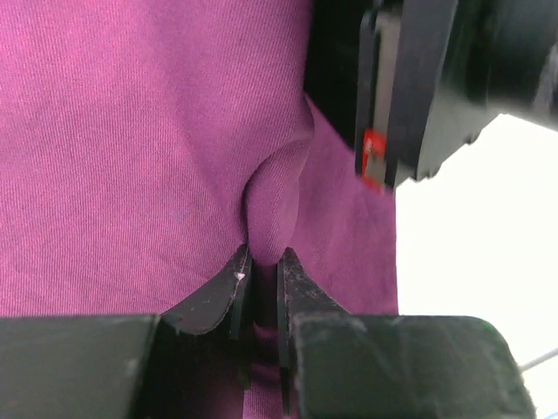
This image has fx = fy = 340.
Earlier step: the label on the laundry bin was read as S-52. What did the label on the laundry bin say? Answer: S-52
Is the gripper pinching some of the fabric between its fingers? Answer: Yes, a fold of the fabric is pinched between the two dark fingers.
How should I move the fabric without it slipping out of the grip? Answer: Keep the fold pinched and lift slowly.
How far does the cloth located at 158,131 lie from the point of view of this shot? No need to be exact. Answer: About 13 centimetres
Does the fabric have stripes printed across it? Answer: No, it's a plain colour.
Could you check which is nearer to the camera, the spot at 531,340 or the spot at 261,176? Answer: The spot at 261,176
